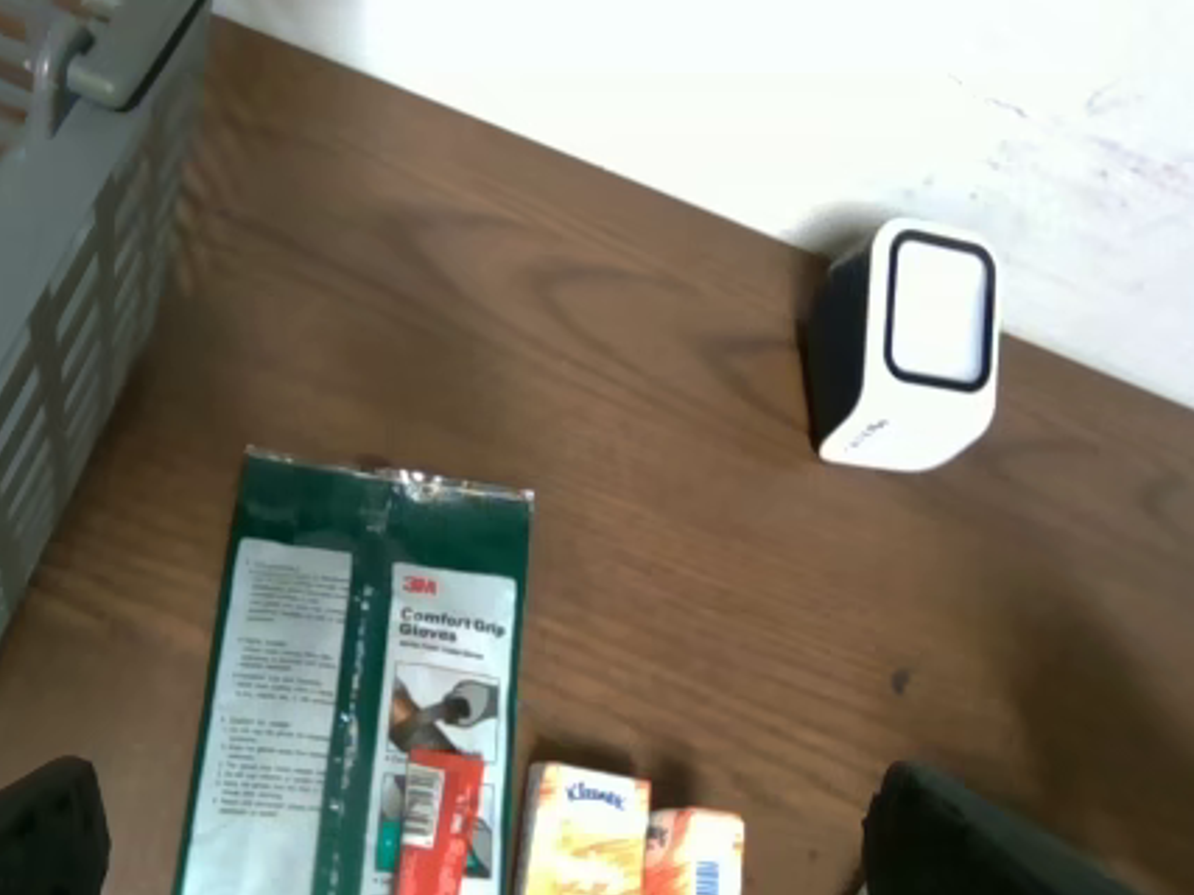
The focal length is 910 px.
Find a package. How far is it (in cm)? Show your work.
Pixel: (376, 566)
Endpoints: (202, 720), (511, 743)
Size in pixels = √((511 - 202)² + (743 - 720)²) = 310 px
Real size ≈ 13.4 cm
Distance = focal length · real size / size in pixels = 910 · 13.4 / 310 = 39.3 cm
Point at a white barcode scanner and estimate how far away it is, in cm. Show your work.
Pixel: (904, 320)
Endpoints: (894, 468), (910, 222)
Size in pixels = √((910 - 894)² + (468 - 222)²) = 247 px
Real size ≈ 13.8 cm
Distance = focal length · real size / size in pixels = 910 · 13.8 / 247 = 50.8 cm
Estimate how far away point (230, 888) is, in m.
0.35
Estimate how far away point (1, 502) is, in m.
0.24
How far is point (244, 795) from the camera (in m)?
0.37
